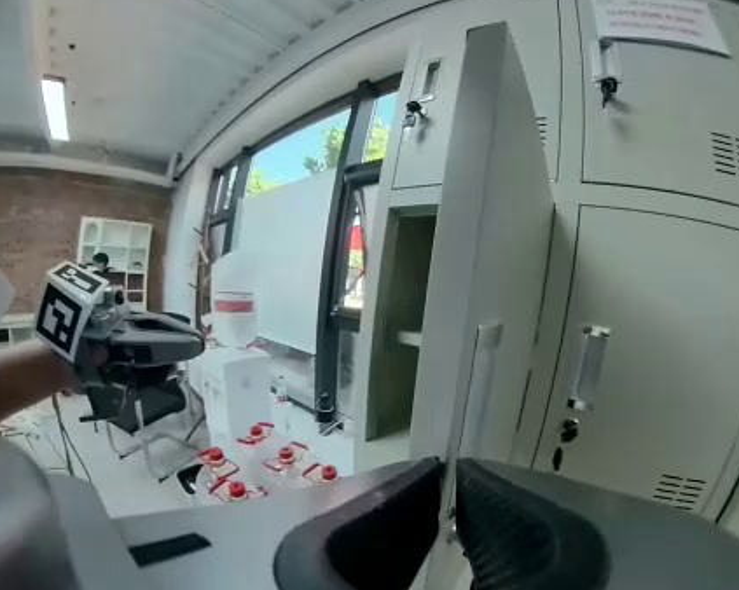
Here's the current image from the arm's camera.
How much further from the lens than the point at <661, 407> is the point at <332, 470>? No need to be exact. Approx. 869 millimeters
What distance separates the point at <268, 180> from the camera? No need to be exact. Approx. 2578 millimeters
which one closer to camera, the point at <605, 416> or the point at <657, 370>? The point at <657, 370>
